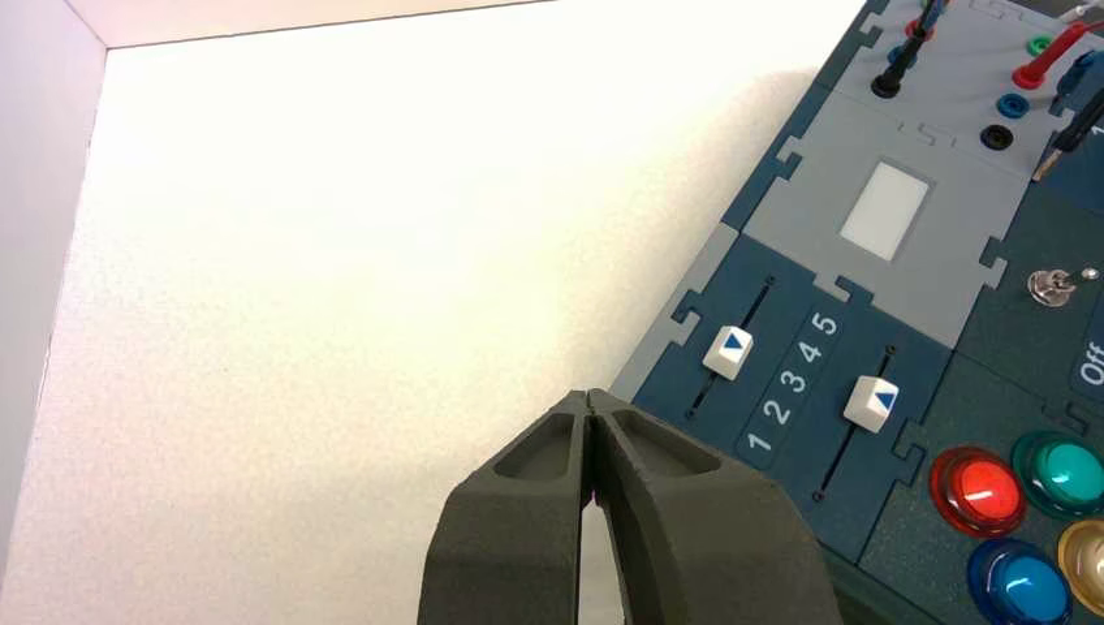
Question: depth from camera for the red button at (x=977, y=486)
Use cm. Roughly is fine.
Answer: 20 centimetres

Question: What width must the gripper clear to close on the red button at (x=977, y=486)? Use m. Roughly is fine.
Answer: 0.03 metres

